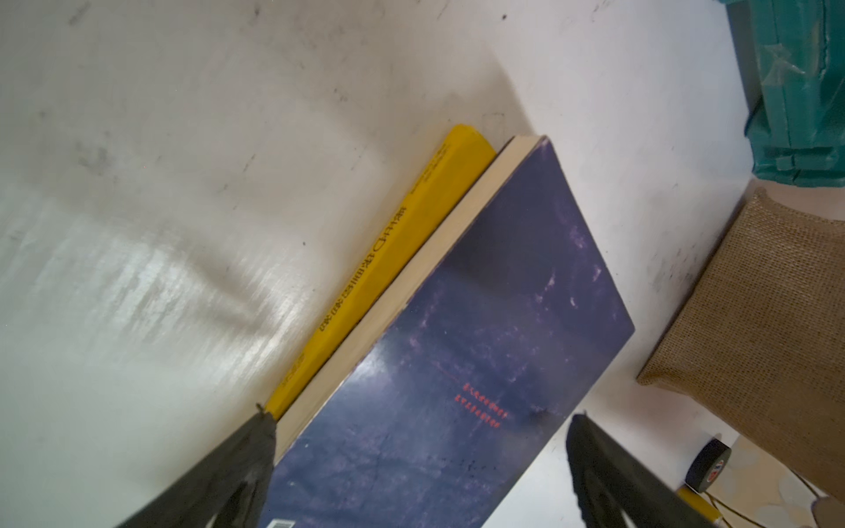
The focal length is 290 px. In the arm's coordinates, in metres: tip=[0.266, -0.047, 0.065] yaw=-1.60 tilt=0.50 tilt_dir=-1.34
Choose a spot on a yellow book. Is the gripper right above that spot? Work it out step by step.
Yellow book: at (464, 155)
Spot straight below the gripper: (395, 386)
Offset right in the image ≈ 0.039 m
Offset up in the image ≈ 0.078 m
Image right, in the arm's axes = (cos(yaw), sin(yaw)) = (cos(-1.60), sin(-1.60)) = (-0.029, -1.000)
Image up, in the arm's axes = (-sin(yaw), cos(yaw)) = (1.000, -0.029)
Move = offset right × image right + offset up × image up = 0.039 × (-0.029, -1.000) + 0.078 × (1.000, -0.029) = (0.077, -0.041) m
Goal = tip + move = (0.266, -0.047) + (0.077, -0.041) = (0.343, -0.088) m
Length of the move = √(0.077² + (-0.041)²) = 0.087 m
Lined up (within 0.02 m)? 0.087 ≥ 0.02, so no
